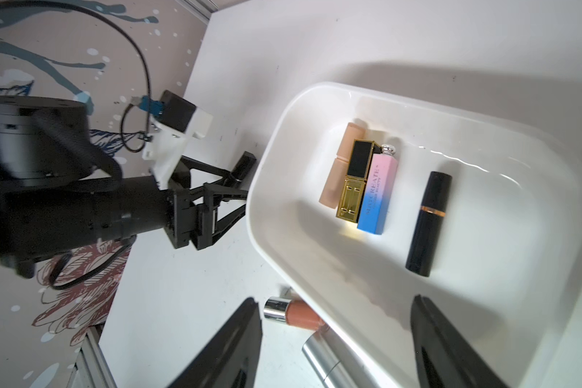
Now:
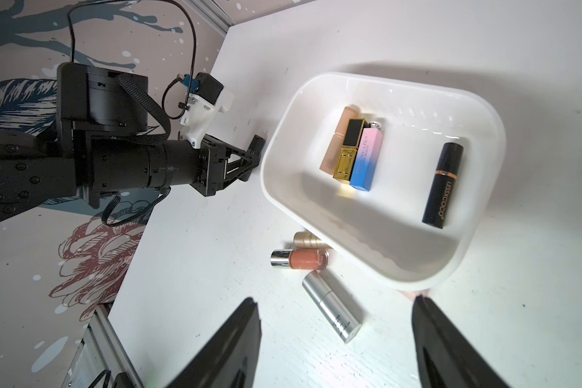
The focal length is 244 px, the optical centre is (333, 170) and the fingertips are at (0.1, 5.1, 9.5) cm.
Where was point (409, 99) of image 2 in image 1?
[429, 121]
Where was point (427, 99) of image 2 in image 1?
[451, 124]
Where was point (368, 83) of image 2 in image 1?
[375, 100]
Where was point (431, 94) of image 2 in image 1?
[454, 119]
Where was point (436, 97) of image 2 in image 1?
[461, 123]
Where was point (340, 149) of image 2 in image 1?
[343, 179]
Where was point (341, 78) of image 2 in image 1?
[341, 91]
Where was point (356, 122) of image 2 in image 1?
[363, 146]
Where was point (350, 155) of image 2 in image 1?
[357, 188]
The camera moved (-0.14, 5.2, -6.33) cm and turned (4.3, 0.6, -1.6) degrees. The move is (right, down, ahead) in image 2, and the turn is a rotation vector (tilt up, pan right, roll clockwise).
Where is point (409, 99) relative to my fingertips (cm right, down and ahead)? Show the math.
Same point in image 1: (429, 121)
Lens distortion: small
With the camera's turn undone = (429, 121) rotated by (-4.3, -0.6, 1.6) degrees = (426, 143)
Disparity in y = 143 - 99 = 44 px
Pixels from centre = 143 - 170 = -27 px
Depth = (focal length * move down - pixels from centre * move ahead) / disparity = (244 * 5.2 - (-27) * (-6.33)) / 44 = (1268.8 - 170.91) / 44 = 1097.89 / 44 = 25.0 cm
Right of the camera ~ 7.8 cm
Down from the camera ~ -6.8 cm
Offset = (right, down, depth) - fingertips = (7.8, -6.8, 25.0) - (0.1, 5.1, 9.5) = (7.7, -11.9, 15.5) cm
If I closed now, would that point be between the fingertips? no
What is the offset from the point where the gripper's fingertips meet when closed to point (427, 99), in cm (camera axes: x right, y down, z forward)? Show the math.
Same point in image 1: (451, 124)
Lens distortion: small
With the camera's turn undone = (451, 124) rotated by (-4.3, -0.6, 1.6) degrees = (448, 146)
Disparity in y = 146 - 99 = 47 px
Pixels from centre = 146 - 170 = -24 px
Depth = (focal length * move down - pixels from centre * move ahead) / disparity = (244 * 5.2 - (-24) * (-6.33)) / 47 = (1268.8 - 151.92) / 47 = 1116.88 / 47 = 23.8 cm
Right of the camera ~ 9.2 cm
Down from the camera ~ -6.4 cm
Offset = (right, down, depth) - fingertips = (9.2, -6.4, 23.8) - (0.1, 5.1, 9.5) = (9.1, -11.5, 14.3) cm
If I closed now, would that point be between the fingertips? no
